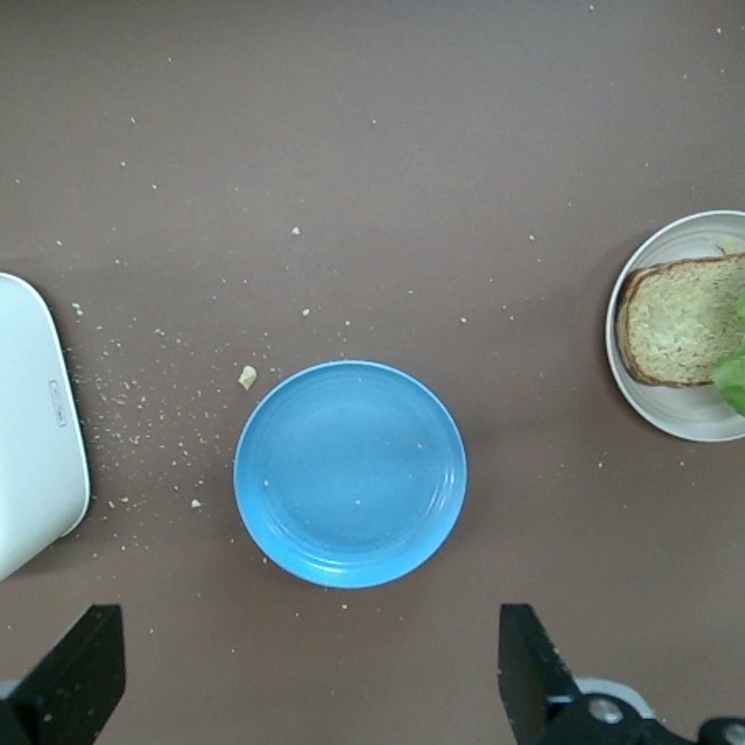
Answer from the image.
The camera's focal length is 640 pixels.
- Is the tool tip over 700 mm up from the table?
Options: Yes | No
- No
